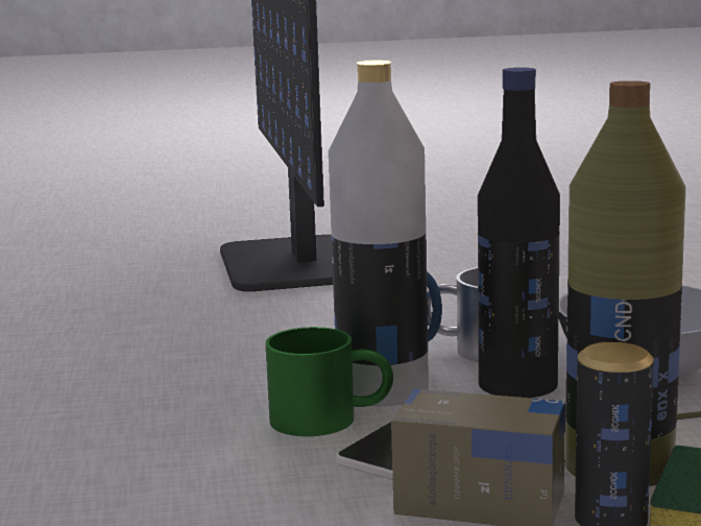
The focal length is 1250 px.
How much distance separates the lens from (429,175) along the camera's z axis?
7.102 ft

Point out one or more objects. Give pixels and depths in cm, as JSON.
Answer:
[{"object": "box", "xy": [479, 458], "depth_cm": 90.9}, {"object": "mug", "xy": [317, 380], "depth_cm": 107.7}, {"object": "monitor", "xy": [293, 143], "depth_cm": 147.9}]

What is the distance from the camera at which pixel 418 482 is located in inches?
36.57

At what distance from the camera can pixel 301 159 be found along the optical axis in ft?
4.658

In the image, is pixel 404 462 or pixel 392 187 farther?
pixel 392 187

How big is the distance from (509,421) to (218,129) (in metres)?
1.888

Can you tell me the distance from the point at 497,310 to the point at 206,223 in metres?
0.816

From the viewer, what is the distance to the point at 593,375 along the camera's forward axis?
0.865 m

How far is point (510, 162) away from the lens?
111.6cm

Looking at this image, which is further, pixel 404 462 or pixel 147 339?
pixel 147 339

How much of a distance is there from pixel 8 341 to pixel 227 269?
32.0 centimetres

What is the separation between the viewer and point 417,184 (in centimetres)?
111.5

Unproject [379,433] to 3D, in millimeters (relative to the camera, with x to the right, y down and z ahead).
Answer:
(25, 147, 1071)

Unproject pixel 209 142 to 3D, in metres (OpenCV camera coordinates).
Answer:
(-0.290, -0.247, 2.563)

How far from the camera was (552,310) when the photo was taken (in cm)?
114.8

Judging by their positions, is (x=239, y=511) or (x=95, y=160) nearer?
(x=239, y=511)

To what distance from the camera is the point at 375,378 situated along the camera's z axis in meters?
1.145

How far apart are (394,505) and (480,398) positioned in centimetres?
10.5
